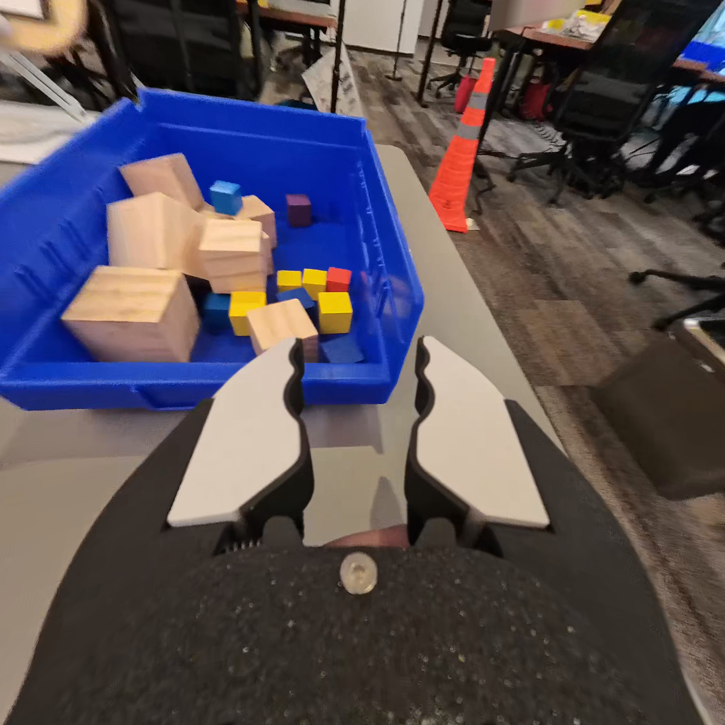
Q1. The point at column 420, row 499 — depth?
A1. approx. 7.4 cm

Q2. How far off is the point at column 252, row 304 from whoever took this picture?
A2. approx. 23.2 cm

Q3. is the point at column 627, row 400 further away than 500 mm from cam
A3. yes

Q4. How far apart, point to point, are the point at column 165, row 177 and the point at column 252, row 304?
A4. approx. 12.8 cm

